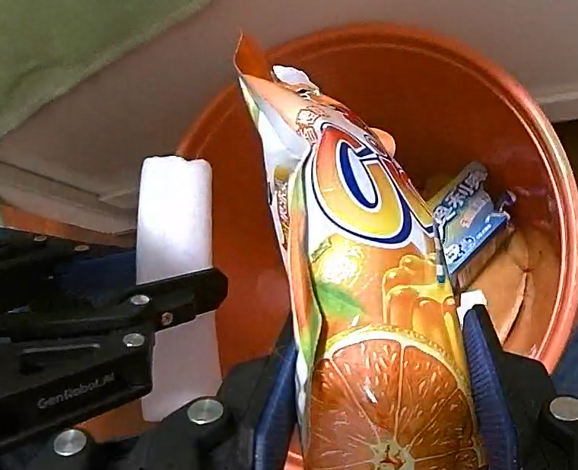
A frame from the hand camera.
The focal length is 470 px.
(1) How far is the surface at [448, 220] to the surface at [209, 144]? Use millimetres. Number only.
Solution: 165
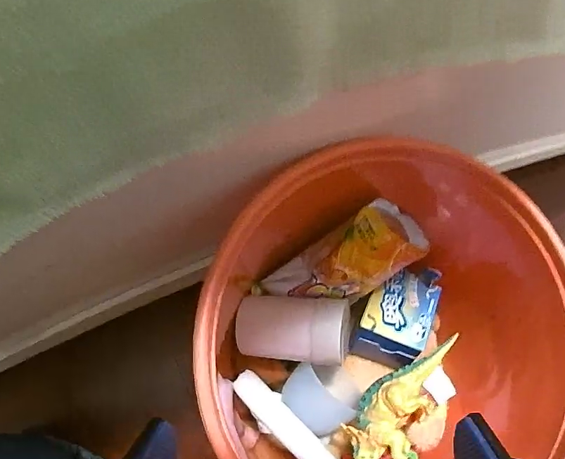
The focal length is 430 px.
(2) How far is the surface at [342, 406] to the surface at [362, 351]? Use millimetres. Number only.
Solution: 48
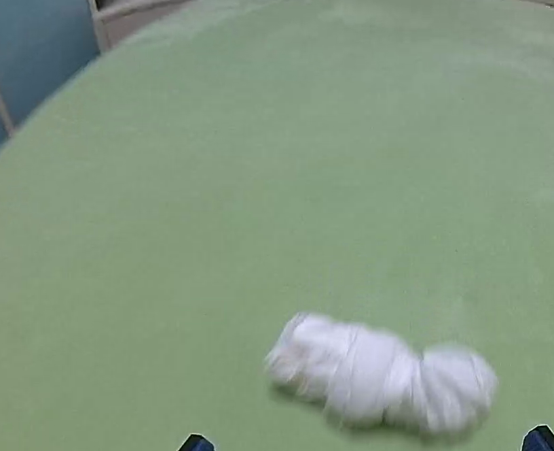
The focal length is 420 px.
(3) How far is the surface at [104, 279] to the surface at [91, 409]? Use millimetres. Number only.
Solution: 84
